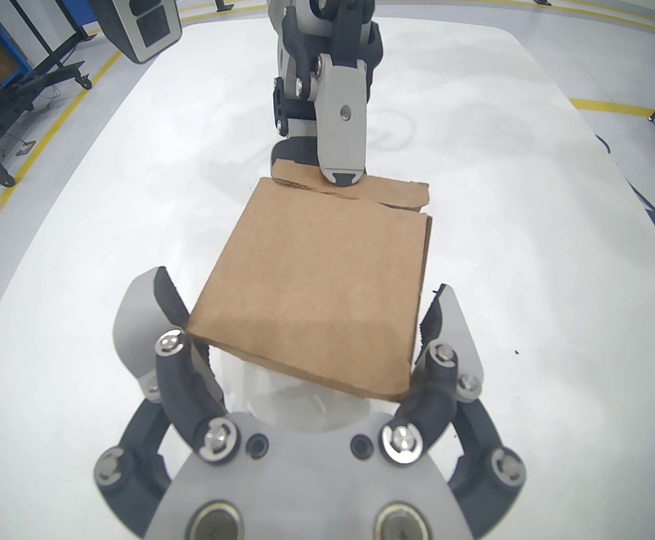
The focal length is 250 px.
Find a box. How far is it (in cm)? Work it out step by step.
Location: (318, 287)
Opposite edges: (217, 261), (419, 295)
Span in pixels = sqrt((419 - 217)^2 + (295 - 261)^2) = 205 px
Actual span ≈ 8.3 cm
Depth = focal length * actual span / span in pixels = 250 * 8.3 / 205 = 10.1 cm
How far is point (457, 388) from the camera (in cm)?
7.9
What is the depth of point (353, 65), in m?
0.104
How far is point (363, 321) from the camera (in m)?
0.094
